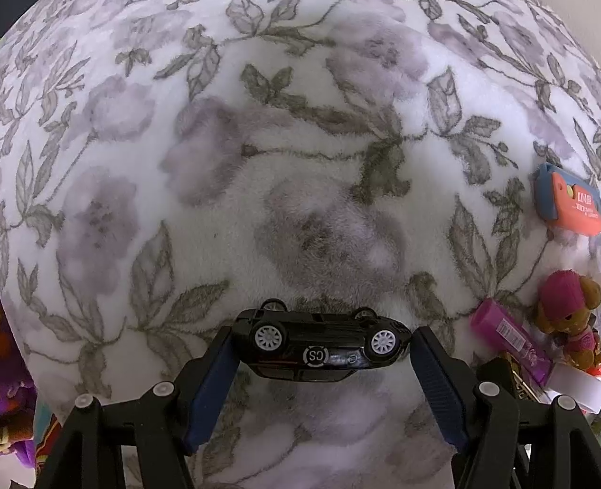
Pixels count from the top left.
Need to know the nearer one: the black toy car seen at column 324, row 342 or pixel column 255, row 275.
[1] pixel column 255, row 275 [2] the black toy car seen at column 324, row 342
2
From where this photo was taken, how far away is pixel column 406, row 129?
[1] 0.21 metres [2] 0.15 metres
2
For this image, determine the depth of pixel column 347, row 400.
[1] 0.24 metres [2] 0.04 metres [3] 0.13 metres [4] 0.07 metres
3
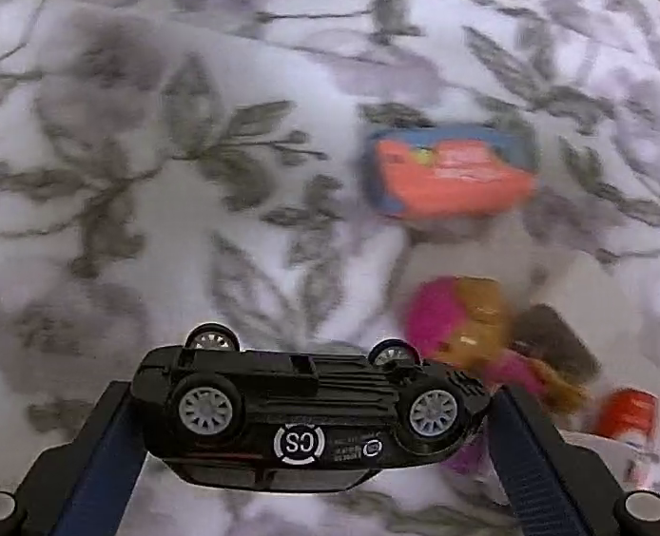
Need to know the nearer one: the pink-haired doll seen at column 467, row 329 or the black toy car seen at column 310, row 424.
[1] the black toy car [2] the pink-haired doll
1
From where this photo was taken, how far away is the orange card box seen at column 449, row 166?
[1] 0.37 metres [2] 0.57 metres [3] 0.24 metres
3
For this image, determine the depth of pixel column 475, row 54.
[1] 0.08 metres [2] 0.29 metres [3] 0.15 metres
2
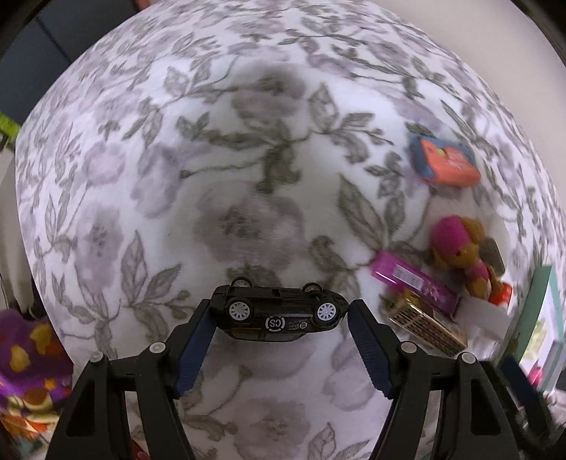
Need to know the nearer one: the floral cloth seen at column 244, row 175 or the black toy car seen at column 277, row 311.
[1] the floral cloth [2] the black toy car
2
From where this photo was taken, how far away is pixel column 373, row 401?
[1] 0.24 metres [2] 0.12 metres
2
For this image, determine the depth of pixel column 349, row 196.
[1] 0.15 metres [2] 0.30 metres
1
